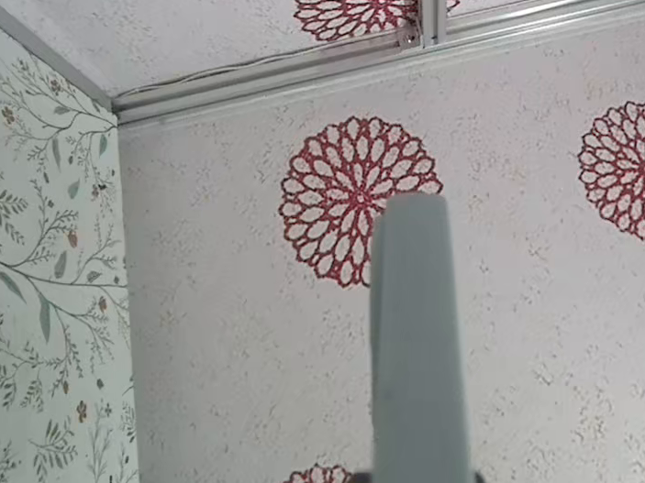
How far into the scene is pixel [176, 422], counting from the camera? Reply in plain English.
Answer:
The distance from the camera to pixel [176, 422] is 78.1 cm.
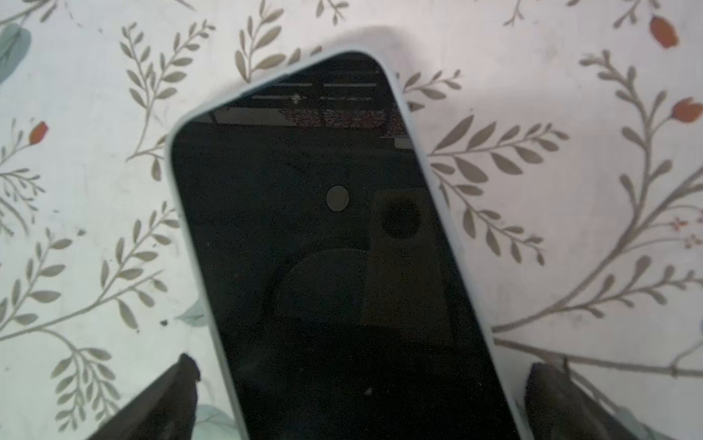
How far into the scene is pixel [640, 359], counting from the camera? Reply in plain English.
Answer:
The distance from the camera to pixel [640, 359] is 10.1 cm.
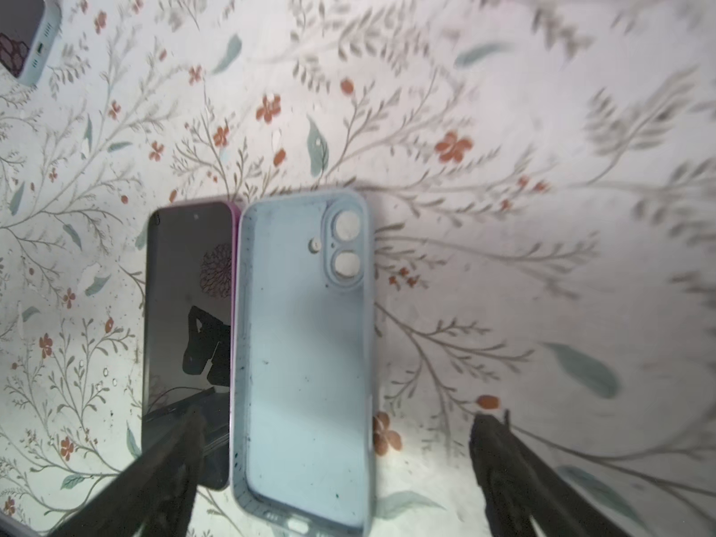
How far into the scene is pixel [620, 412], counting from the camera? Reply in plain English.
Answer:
The distance from the camera to pixel [620, 412] is 11.2 cm.
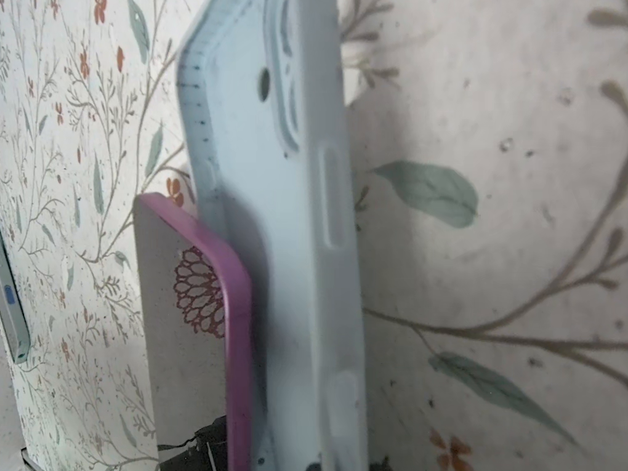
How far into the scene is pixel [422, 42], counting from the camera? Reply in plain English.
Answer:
The distance from the camera to pixel [422, 42] is 8.5 cm.
